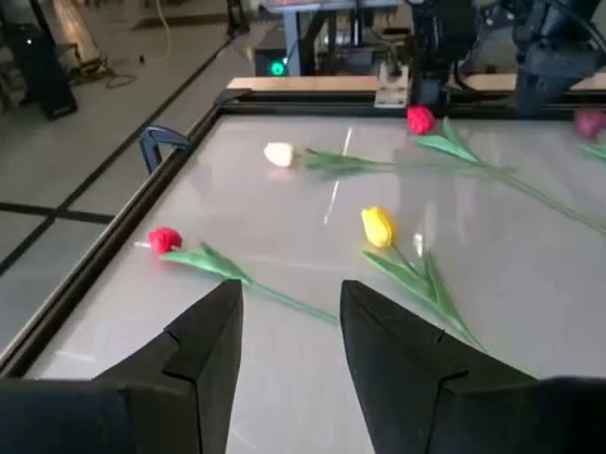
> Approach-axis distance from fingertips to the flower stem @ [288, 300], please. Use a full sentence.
The forward offset of the flower stem @ [288, 300] from the gripper's fingertips along the gripper's axis is 27.2 cm.
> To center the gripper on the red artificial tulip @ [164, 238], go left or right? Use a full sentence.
The red artificial tulip @ [164, 238] is positioned to the gripper's left.
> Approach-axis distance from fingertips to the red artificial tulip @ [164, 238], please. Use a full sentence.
The forward distance from the fingertips along the gripper's pointing direction to the red artificial tulip @ [164, 238] is 34.6 cm.
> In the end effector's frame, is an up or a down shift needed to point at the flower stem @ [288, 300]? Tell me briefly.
The gripper should go down.
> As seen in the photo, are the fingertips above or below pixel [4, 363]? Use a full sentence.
The fingertips appear above pixel [4, 363] in the photo.
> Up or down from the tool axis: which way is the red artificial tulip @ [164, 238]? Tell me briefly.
It's down.
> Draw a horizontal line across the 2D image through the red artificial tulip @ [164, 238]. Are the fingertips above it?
No.
